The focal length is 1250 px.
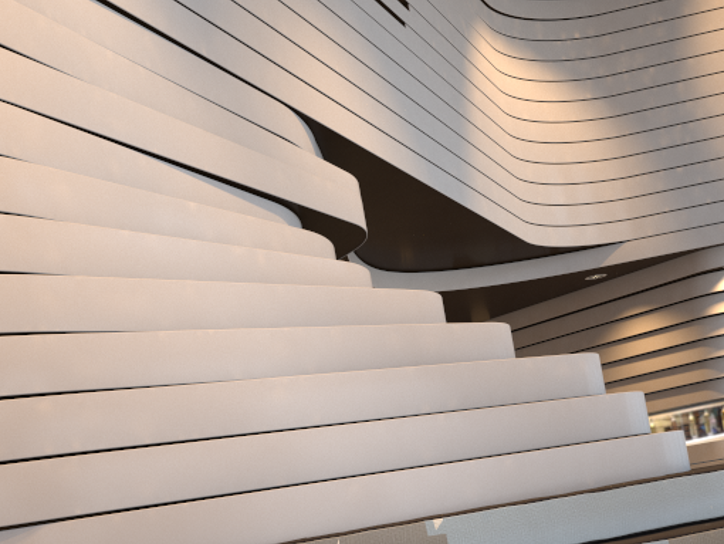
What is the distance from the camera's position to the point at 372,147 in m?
7.00

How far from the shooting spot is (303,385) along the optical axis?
4069 mm

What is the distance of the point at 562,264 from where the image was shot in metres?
11.0

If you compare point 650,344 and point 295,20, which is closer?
point 295,20

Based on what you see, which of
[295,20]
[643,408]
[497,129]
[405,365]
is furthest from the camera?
[497,129]

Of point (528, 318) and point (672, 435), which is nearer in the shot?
point (672, 435)

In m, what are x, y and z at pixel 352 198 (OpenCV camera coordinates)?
(-0.05, -0.35, 6.20)

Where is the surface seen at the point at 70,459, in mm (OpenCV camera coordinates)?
(-829, 529, 3493)

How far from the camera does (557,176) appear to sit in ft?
35.5

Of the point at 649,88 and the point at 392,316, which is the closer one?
the point at 392,316

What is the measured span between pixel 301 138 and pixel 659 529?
275 centimetres

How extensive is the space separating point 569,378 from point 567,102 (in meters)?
6.56

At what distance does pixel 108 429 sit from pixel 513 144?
728 centimetres

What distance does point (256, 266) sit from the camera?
4.59 meters

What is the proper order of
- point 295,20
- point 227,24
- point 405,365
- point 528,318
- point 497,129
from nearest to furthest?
point 405,365 → point 227,24 → point 295,20 → point 497,129 → point 528,318

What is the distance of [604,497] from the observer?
408cm

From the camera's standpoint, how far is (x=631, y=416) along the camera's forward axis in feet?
15.9

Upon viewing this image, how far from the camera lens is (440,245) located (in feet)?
32.0

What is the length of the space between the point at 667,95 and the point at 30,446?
8634 millimetres

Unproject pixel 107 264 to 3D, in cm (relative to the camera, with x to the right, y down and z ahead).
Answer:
(-80, -2, 392)

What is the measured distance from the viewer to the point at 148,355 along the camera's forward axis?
3.80 meters

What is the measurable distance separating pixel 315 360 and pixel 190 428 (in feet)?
2.09

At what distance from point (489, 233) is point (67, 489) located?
650cm
